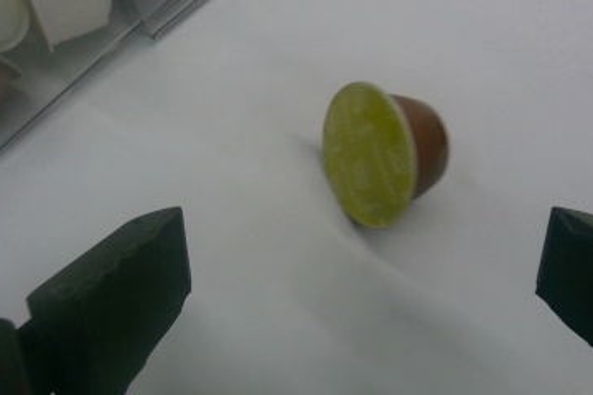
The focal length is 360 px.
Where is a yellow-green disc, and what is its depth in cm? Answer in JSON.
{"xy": [371, 162], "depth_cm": 13.5}
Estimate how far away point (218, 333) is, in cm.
13.2
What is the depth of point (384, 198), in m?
0.134
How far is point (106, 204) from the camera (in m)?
0.149
